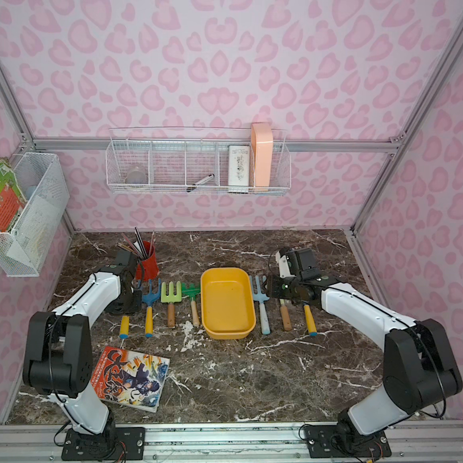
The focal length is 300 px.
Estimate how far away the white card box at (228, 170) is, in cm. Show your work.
Endpoints: (228, 146), (228, 193)
Real size ≈ 14.9 cm
Size in pixels = 193 - 146 = 47 px
Depth = focal length × real size / size in pixels = 300 × 14.9 / 47 = 95.1 cm
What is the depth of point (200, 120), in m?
0.94
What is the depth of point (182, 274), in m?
1.10
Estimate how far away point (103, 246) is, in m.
1.19
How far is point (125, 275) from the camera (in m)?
0.70
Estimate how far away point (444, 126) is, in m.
0.83
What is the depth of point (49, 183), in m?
0.95
